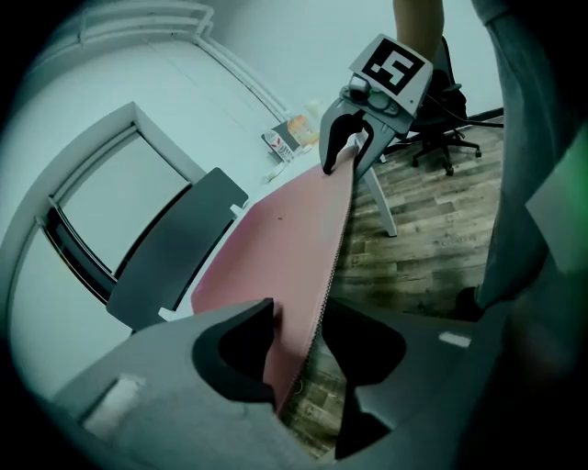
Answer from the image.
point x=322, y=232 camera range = 12.5 cm.
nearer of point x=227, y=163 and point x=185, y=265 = Point x=185, y=265.
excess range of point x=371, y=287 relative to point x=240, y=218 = 13.4 cm.
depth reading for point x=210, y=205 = 56.8 cm.
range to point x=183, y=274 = 44.9 cm.
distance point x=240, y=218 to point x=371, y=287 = 80.4 cm.
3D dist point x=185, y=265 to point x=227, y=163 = 60.5 cm.
